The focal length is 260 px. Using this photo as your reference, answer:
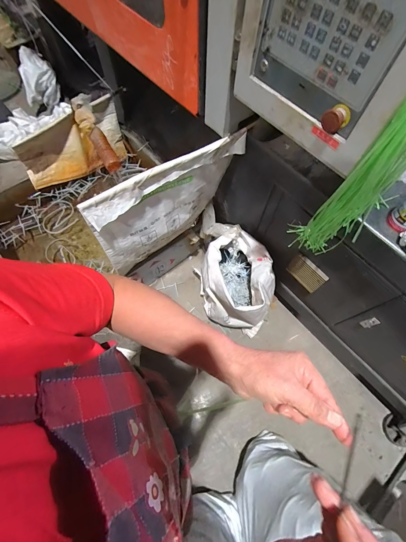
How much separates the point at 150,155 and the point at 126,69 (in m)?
0.425

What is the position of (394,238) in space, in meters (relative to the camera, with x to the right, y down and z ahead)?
(0.492, -0.084, 0.671)

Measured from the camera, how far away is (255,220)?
1142 millimetres

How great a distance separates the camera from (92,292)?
301 millimetres

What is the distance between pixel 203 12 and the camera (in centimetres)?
57.7

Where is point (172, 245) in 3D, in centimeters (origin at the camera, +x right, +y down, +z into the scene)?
(-14.7, -12.5, 127.3)

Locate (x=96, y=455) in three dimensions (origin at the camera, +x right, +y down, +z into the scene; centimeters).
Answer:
(-8.4, 14.6, 20.7)

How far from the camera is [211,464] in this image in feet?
3.690

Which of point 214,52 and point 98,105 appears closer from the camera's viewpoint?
point 214,52

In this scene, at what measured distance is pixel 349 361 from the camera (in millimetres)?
1224

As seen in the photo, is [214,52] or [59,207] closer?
[214,52]

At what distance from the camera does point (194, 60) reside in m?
0.676

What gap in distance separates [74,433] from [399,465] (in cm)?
148.8

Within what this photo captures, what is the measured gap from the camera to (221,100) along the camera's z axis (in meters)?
0.702

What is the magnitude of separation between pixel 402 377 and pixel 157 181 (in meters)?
1.223

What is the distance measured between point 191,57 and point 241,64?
193 millimetres

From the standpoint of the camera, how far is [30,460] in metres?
0.166

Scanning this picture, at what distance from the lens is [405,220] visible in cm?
63.6

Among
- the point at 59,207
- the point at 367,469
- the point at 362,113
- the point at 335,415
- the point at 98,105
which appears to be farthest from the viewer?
the point at 59,207

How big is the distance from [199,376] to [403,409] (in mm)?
890

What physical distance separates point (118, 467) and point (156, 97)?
5.047 ft

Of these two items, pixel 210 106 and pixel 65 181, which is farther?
pixel 65 181

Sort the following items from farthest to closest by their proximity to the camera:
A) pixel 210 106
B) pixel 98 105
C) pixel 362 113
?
pixel 98 105 > pixel 210 106 > pixel 362 113
